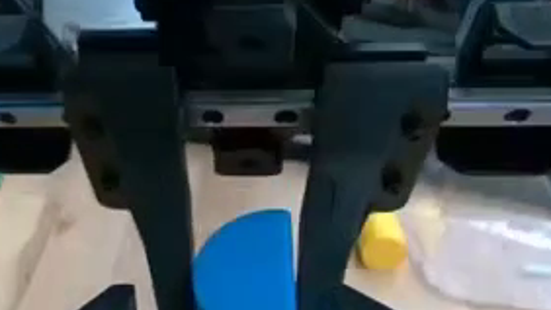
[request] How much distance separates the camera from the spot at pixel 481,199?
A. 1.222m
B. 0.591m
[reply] B.
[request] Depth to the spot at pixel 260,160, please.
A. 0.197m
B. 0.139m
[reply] A.
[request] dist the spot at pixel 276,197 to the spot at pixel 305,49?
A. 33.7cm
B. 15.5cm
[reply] A.
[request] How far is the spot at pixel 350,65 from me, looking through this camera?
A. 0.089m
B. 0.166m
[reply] B.
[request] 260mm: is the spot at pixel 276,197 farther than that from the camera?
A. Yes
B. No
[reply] A.
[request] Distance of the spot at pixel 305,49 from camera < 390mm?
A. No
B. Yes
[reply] B.
